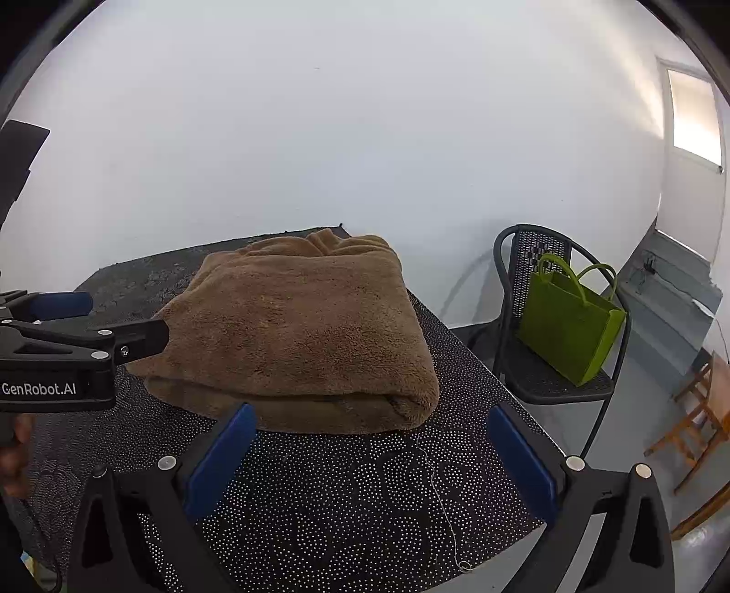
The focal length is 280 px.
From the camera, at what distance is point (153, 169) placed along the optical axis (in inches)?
19.21

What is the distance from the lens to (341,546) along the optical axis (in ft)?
0.429

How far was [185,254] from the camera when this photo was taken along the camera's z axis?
22.15 inches

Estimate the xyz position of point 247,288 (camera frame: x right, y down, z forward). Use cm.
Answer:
(-10.8, -2.3, 23.8)

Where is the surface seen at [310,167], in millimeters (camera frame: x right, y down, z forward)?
(-147, -381, 658)

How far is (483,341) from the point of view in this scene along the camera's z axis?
40.27 inches

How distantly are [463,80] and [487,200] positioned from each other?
0.448 m

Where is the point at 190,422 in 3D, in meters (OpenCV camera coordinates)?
(-0.156, 0.097, 0.200)

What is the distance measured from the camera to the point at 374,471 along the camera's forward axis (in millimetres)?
182

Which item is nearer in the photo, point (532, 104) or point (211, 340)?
point (211, 340)

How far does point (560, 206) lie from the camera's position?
1054 mm

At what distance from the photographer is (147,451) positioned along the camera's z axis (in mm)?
163

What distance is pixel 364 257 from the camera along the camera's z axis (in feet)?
1.023

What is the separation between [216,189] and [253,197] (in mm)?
104

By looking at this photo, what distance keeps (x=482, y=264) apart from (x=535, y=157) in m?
0.535

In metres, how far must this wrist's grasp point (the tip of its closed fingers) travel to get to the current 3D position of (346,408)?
0.074

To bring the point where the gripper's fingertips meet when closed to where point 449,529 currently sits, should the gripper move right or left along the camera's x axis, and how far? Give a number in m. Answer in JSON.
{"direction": "right", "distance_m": 0.054}

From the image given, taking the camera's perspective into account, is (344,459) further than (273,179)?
No

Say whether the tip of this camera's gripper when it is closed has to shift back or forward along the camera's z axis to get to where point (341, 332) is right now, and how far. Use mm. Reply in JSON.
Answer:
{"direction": "forward", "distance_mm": 71}

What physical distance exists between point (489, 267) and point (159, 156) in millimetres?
1193

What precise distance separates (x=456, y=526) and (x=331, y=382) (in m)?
0.135

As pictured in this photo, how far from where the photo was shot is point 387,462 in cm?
19.0

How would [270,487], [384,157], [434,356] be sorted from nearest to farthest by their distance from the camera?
[270,487] < [434,356] < [384,157]

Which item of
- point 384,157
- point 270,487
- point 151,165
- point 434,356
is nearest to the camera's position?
point 270,487

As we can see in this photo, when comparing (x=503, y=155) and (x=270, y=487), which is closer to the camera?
(x=270, y=487)

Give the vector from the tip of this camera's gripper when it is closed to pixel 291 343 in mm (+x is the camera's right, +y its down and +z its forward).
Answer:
(-55, -15, 64)

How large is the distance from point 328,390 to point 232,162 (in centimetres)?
66.0
